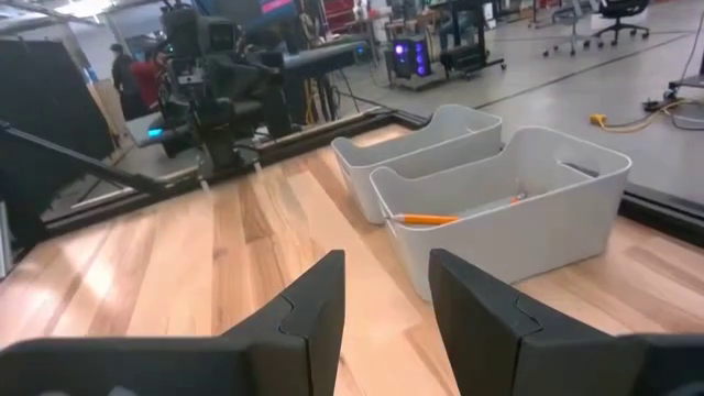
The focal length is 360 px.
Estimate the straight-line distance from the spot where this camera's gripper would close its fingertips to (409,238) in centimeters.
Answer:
15.9

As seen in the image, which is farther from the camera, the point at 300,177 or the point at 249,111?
the point at 249,111

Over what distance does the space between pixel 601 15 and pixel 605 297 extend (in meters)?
5.94

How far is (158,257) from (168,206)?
19.2cm

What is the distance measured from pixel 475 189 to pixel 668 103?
3239 millimetres

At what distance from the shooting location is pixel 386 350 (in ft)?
0.90

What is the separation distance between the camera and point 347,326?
11.99 inches

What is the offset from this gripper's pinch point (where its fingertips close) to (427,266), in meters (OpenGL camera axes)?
(0.047, -0.033, -0.168)

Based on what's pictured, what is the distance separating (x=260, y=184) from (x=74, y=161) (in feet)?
1.07

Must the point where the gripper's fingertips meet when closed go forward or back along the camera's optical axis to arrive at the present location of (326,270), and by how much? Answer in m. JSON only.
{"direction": "back", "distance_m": 0.020}

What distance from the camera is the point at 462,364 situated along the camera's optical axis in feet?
0.27

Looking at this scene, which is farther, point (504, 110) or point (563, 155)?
point (504, 110)

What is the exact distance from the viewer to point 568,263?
0.30 metres

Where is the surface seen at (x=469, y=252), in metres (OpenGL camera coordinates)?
(0.087, -0.040, -0.268)

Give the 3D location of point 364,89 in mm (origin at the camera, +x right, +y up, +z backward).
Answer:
(180, 1662, -5381)

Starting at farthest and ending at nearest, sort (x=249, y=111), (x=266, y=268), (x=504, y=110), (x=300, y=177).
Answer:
(x=504, y=110) > (x=249, y=111) > (x=300, y=177) > (x=266, y=268)

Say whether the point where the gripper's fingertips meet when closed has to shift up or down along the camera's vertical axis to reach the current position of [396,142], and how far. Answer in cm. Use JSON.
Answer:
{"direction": "up", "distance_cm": 10.3}

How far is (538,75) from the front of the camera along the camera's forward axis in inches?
160.67

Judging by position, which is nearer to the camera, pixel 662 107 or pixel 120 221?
pixel 120 221

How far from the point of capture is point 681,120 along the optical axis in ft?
7.85

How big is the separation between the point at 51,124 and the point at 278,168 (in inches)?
160.47

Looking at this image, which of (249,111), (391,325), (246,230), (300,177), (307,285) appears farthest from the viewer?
(249,111)

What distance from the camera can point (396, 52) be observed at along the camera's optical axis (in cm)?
495.1

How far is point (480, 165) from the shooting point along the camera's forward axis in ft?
1.25

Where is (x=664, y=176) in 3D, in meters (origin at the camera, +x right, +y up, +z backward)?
(1.666, 0.125, -1.883)

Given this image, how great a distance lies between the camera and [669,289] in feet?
0.86

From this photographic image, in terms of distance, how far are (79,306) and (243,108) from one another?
75.4cm
